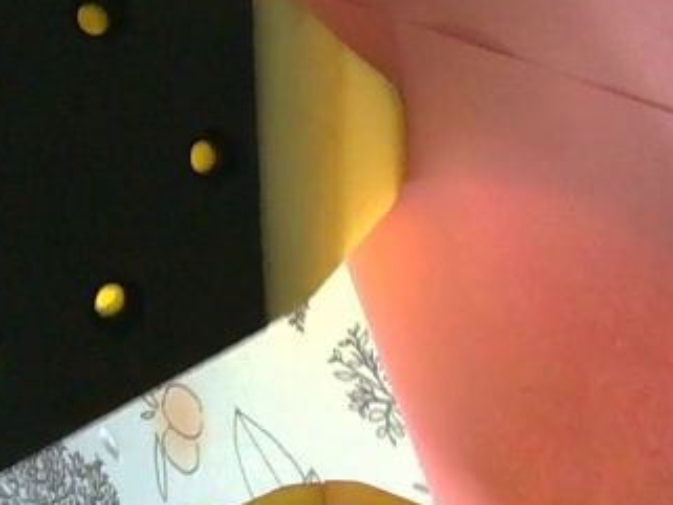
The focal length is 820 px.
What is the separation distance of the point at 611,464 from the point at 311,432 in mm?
49

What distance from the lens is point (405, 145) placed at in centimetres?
11.6

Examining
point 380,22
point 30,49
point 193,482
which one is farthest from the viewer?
point 193,482

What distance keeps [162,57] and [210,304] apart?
25 millimetres

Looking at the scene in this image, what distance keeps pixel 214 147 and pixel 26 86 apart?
1.9cm

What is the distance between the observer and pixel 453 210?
4.49 inches

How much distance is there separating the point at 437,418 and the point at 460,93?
0.047 meters

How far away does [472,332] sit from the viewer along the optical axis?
0.116 m

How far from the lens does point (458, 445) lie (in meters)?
0.120

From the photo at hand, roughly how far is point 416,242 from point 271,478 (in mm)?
53

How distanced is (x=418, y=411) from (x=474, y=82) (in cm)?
4.9

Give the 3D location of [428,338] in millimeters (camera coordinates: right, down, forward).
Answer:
(13, 12, 120)

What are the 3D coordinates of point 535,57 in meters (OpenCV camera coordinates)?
(0.025, -0.025, 0.104)

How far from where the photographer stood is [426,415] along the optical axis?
123 mm

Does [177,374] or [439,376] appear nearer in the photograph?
[177,374]

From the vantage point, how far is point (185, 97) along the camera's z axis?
0.079m

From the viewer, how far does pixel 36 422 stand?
0.247 ft

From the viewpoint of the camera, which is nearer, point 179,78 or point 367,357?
point 179,78

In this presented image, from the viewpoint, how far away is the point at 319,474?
13.7 cm

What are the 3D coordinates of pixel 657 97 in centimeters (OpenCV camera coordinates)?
(3.8, -1.8, 9.6)

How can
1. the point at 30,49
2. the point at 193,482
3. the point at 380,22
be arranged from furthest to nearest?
the point at 193,482 → the point at 380,22 → the point at 30,49

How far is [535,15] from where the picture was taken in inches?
4.03

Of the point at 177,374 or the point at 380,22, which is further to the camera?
the point at 380,22
